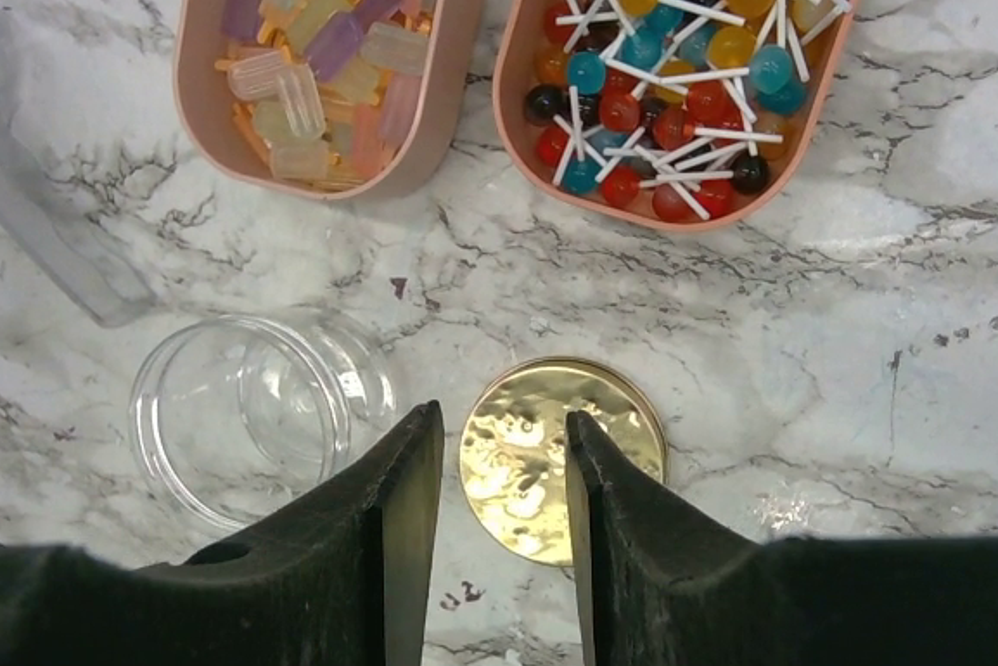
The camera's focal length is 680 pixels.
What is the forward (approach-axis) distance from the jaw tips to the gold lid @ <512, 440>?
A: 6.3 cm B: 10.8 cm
A
